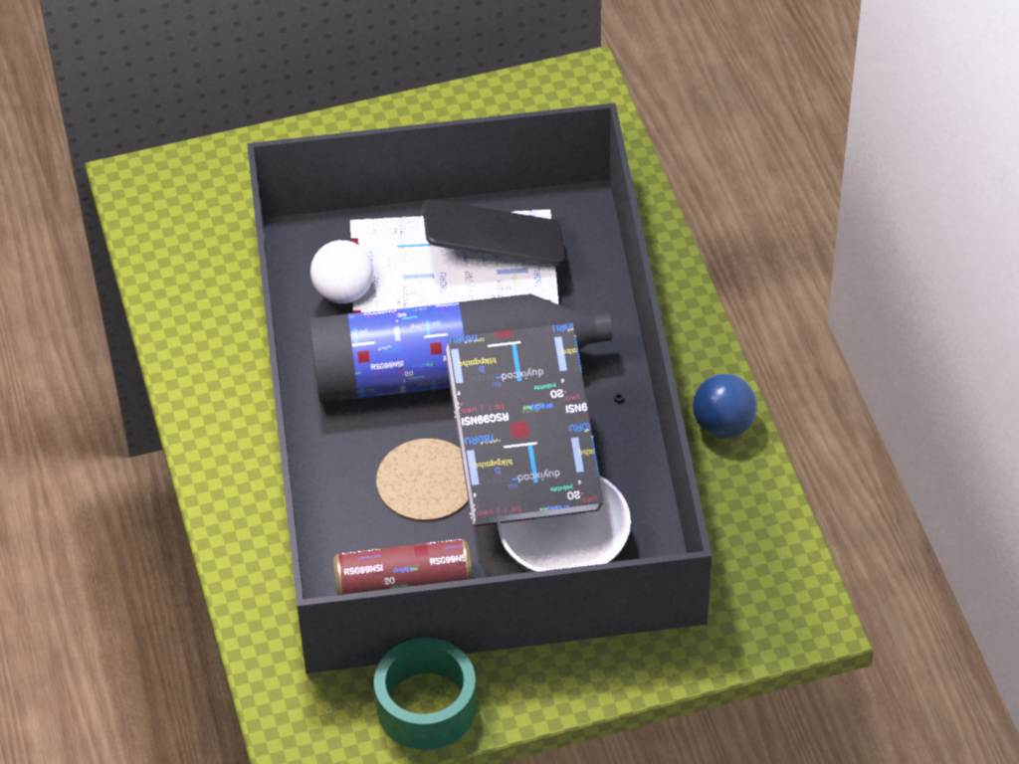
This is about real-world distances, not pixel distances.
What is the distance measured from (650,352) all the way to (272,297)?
42.0 centimetres

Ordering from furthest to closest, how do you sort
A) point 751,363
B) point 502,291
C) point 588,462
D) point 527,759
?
point 751,363 > point 527,759 > point 502,291 > point 588,462

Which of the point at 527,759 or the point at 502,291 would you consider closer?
the point at 502,291

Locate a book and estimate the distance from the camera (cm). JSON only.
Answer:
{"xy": [522, 425], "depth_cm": 299.5}

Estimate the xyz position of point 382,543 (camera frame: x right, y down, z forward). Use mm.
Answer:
(-128, 164, 3034)

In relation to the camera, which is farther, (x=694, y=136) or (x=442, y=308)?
(x=694, y=136)

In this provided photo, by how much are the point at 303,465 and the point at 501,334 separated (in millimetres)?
256

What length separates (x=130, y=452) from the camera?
3.893 metres

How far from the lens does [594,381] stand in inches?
124.27

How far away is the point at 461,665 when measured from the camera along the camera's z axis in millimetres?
2890

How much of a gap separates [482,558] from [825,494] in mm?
932

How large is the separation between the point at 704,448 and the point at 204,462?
20.38 inches

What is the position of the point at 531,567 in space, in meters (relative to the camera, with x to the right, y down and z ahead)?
(0.022, 0.184, 2.964)

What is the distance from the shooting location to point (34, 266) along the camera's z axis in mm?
4104

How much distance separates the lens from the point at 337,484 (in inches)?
121.25

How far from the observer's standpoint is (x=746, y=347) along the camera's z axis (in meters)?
3.995

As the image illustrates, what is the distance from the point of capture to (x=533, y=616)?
2918 millimetres

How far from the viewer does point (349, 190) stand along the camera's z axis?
10.782 ft
